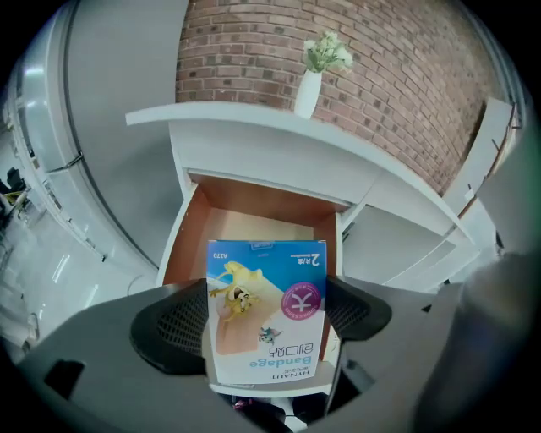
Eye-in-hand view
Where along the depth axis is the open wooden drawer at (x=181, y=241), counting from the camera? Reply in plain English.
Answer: The camera is 7.9 in from the open wooden drawer at (x=181, y=241).
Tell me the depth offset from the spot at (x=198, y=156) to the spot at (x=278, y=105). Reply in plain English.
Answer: 12.5 in more distance.
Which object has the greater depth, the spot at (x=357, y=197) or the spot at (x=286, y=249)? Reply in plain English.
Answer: The spot at (x=357, y=197) is further away.
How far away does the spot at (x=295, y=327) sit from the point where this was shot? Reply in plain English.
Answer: 2.6 in, roughly.
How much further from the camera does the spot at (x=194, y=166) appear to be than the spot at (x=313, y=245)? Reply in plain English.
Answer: Roughly 3.6 in.
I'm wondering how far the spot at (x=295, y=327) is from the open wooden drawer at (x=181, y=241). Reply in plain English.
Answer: Around 8.7 in.
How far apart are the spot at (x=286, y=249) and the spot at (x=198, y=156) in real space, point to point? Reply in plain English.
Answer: Close to 7.0 in.
